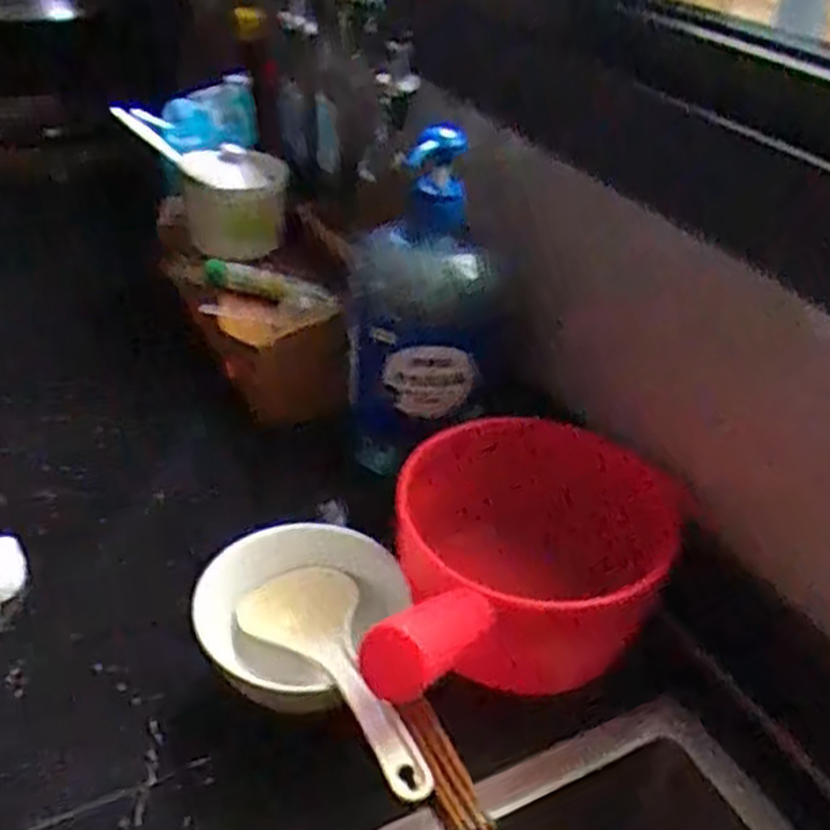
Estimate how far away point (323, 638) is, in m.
0.462
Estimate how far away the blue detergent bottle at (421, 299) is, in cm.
65.9
